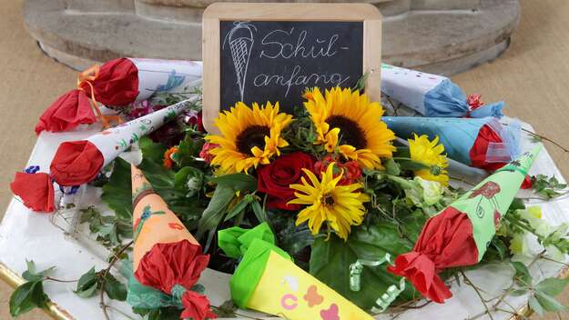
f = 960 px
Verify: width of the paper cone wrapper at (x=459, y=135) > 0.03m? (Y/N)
Y
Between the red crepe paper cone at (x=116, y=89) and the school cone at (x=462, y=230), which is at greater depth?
red crepe paper cone
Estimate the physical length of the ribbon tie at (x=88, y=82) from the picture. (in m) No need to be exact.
0.1
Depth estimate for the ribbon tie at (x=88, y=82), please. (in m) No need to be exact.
1.4
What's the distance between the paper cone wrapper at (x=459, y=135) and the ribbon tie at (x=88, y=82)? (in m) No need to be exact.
0.6
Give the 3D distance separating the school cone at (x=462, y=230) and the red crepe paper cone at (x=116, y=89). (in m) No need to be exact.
0.6
